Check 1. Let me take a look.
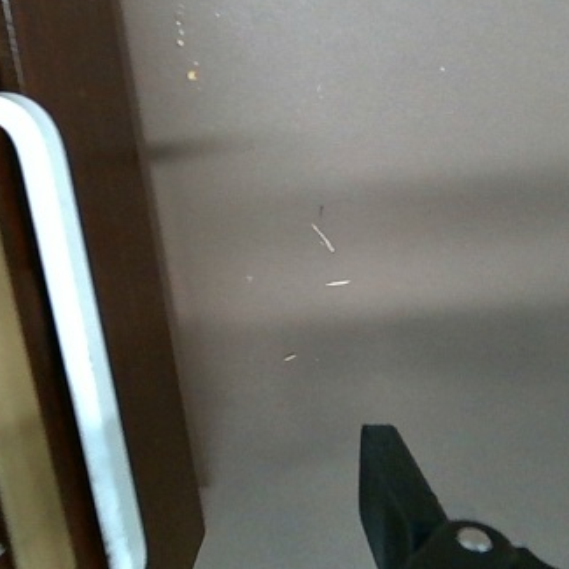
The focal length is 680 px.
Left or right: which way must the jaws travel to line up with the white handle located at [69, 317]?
left

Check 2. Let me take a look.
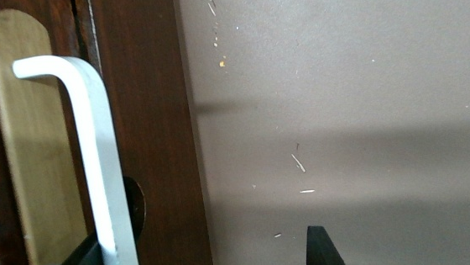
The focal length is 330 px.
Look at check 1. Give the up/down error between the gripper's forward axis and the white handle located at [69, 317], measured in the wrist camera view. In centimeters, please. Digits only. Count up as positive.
+2.4

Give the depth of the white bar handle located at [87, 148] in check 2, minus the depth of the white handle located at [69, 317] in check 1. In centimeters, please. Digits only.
-6.4

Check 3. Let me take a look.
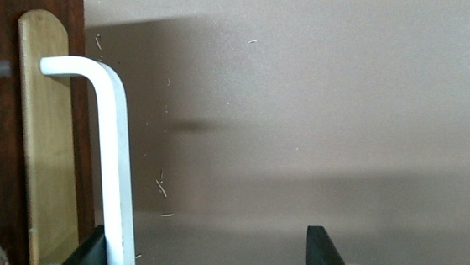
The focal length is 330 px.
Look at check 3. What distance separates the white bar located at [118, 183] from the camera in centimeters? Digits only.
13.6

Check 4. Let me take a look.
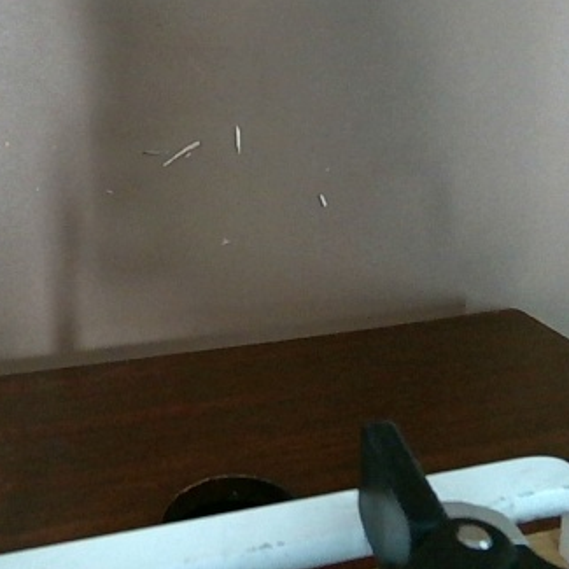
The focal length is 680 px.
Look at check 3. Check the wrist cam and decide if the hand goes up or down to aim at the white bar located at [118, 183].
up

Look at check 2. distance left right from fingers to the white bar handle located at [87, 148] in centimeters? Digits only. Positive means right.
-4.4

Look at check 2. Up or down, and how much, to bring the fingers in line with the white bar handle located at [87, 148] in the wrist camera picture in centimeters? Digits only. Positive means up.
+5.1

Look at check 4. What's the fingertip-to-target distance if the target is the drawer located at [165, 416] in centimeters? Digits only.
7.8

